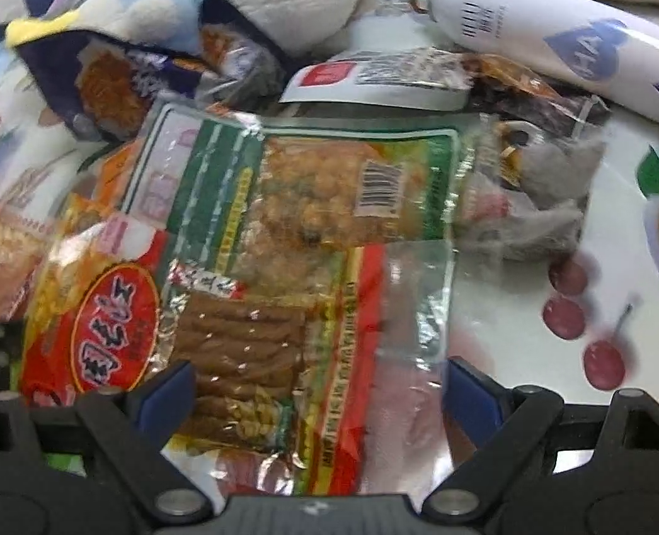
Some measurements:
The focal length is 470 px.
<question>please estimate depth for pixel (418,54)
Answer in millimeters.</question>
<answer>258 millimeters.</answer>
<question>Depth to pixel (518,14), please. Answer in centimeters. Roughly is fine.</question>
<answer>24 centimeters.</answer>
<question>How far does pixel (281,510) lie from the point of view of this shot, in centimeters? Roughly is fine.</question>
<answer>5 centimeters.</answer>
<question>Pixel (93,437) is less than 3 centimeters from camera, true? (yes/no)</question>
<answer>No.</answer>
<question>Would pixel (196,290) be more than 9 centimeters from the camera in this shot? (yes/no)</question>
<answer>Yes.</answer>
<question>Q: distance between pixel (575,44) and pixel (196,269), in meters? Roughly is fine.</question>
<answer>0.24 meters.</answer>
